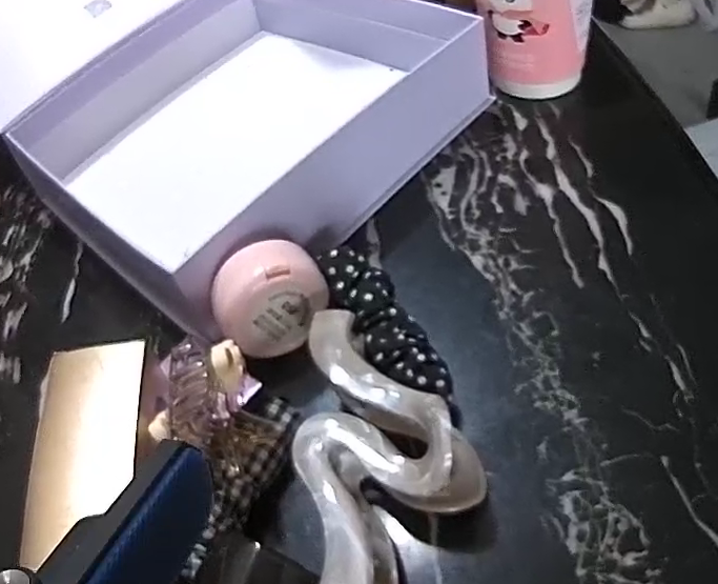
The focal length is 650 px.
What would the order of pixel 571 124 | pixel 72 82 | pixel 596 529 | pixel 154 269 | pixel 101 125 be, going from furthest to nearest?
pixel 101 125, pixel 72 82, pixel 571 124, pixel 154 269, pixel 596 529

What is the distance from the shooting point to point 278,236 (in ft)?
0.94

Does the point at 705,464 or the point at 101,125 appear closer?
the point at 705,464

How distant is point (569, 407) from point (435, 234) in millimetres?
113

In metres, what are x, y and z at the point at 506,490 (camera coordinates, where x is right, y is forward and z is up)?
(0.053, 0.229, -0.075)

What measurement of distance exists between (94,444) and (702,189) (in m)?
0.30

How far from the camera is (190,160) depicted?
0.39m

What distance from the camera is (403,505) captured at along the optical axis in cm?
23.5

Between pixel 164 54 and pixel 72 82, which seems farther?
pixel 164 54

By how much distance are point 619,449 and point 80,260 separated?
30.8cm

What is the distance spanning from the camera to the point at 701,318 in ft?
0.83

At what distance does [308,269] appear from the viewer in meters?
0.27

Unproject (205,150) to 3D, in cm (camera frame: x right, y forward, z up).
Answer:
(-9.9, 39.6, 8.7)

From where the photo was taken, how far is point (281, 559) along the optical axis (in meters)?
0.19

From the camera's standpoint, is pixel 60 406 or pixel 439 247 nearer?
pixel 60 406

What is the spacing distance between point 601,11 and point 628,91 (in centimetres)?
163.6

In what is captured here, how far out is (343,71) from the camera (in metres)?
0.42

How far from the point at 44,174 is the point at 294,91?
17.4 cm

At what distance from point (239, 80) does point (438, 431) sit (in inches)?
12.98

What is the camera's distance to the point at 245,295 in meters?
0.26

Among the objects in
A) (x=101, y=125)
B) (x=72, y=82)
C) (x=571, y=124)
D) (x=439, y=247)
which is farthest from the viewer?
(x=101, y=125)

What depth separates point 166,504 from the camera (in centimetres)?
9.9

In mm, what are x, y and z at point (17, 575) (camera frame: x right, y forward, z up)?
(-49, 75, -39)
